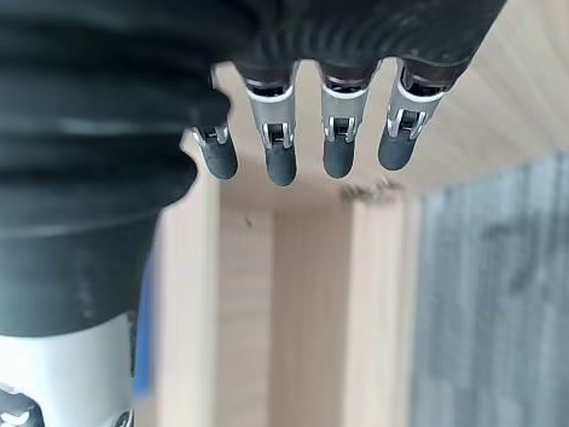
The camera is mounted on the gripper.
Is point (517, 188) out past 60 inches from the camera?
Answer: no
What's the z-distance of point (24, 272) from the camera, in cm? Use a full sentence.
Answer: The distance from the camera to point (24, 272) is 6 centimeters.
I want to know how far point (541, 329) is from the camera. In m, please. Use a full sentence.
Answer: Relative to the camera, point (541, 329) sits at a depth of 0.56 meters.
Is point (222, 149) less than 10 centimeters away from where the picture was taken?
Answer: no
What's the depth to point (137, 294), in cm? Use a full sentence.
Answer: The depth of point (137, 294) is 8 centimeters.
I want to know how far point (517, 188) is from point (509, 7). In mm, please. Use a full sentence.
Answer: The vector from point (517, 188) to point (509, 7) has a length of 411 millimeters.
